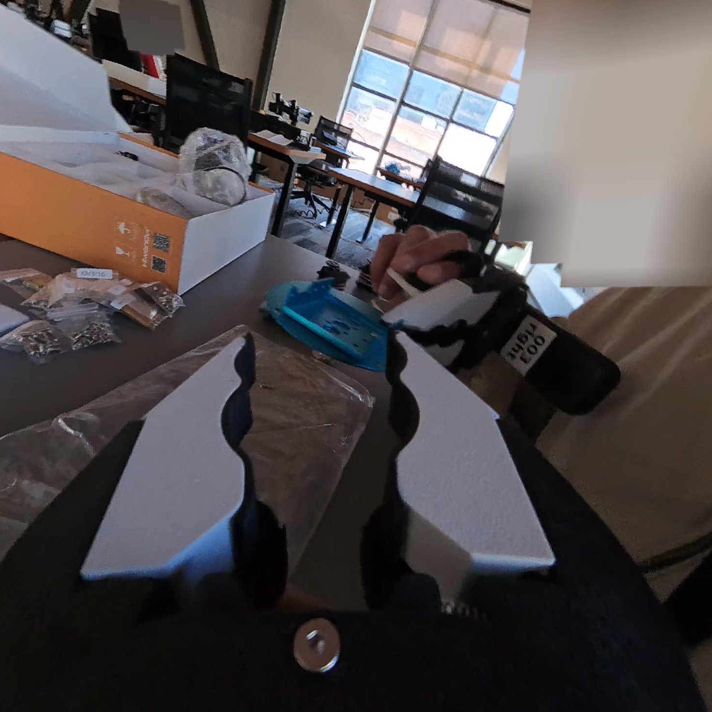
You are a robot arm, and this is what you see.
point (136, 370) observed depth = 12.1 inches
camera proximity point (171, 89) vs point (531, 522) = Point (531, 522)
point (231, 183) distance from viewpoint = 22.5 inches
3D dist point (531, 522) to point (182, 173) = 26.5 inches
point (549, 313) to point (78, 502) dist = 169.6 inches
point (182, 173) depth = 23.2 inches
